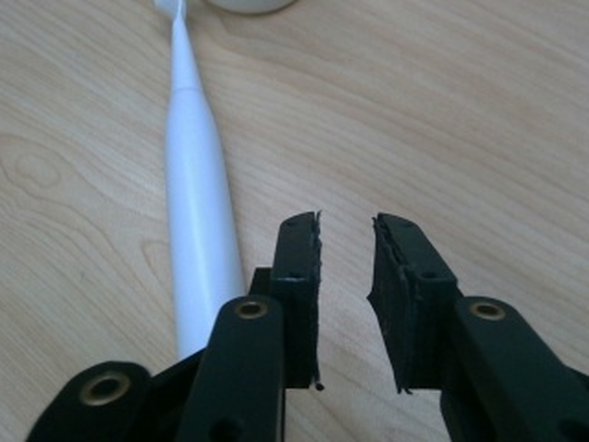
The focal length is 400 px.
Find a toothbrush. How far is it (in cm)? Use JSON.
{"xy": [196, 201], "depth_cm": 15.2}
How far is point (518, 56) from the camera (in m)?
0.213
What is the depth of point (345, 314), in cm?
15.3
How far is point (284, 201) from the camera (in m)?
0.174
